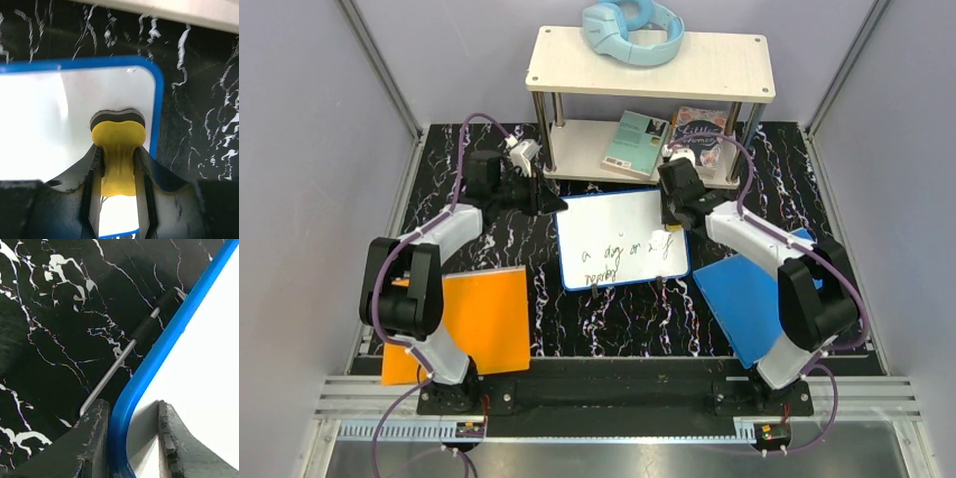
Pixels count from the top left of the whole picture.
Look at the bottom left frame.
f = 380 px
- farther-by the spot at column 168, row 314 vs the spot at column 76, row 372: 0.06m.
- the thin black pen seen at column 144, row 332 camera range: 0.32m.
- the spot at column 106, row 340 camera distance: 0.30m.
- farther of the spot at column 83, row 259 and the spot at column 8, row 348: The spot at column 83, row 259.
